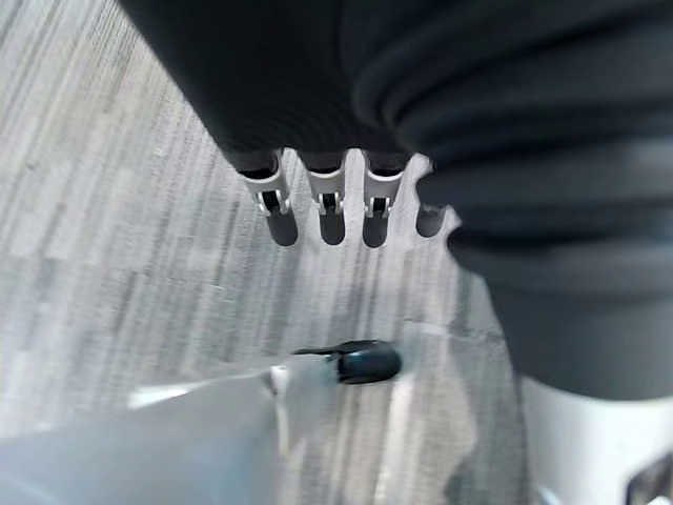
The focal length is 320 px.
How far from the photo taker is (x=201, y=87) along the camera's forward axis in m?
0.07

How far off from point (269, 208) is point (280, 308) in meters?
0.40

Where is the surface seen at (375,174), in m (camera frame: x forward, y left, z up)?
(0.142, -0.014, 0.039)

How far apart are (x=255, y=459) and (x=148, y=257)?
506 mm

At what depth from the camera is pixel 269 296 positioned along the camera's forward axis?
1.772 feet

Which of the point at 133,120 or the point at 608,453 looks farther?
the point at 133,120

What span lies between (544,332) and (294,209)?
528mm

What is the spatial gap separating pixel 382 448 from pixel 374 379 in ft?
0.38

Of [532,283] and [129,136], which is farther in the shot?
[129,136]

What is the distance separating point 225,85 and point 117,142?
2.116 feet

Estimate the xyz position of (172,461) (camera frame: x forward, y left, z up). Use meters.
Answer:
(0.101, 0.054, -0.063)

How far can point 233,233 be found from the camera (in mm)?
552

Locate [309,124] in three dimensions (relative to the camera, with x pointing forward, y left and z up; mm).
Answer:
(81, 9, 35)

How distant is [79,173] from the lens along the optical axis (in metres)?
0.56

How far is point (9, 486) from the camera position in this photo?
79 millimetres

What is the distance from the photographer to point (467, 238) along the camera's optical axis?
0.07 m

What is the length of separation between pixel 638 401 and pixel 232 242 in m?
0.55

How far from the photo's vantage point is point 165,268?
1.760ft

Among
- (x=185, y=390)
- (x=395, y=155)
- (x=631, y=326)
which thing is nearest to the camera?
(x=631, y=326)

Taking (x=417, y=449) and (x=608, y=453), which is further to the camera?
(x=417, y=449)

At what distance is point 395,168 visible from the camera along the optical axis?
13.8cm

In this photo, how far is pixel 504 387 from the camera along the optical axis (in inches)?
20.71

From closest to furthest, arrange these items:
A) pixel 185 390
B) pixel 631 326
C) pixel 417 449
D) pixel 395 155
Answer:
pixel 631 326
pixel 395 155
pixel 185 390
pixel 417 449
